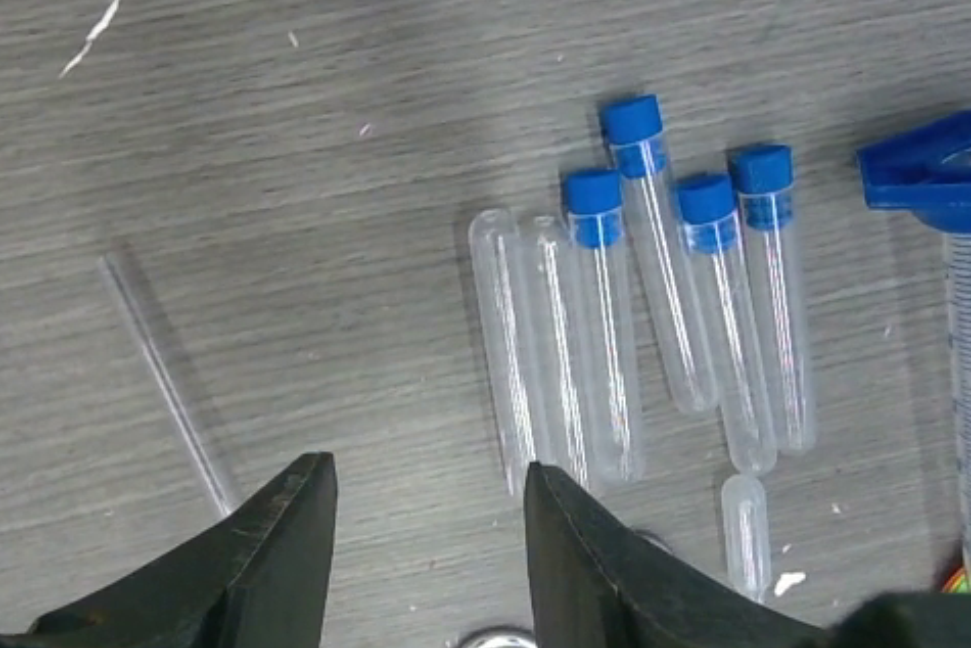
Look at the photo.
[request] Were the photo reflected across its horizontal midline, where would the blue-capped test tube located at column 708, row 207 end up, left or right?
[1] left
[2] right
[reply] 2
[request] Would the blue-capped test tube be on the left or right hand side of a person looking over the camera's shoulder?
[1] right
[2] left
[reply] 1
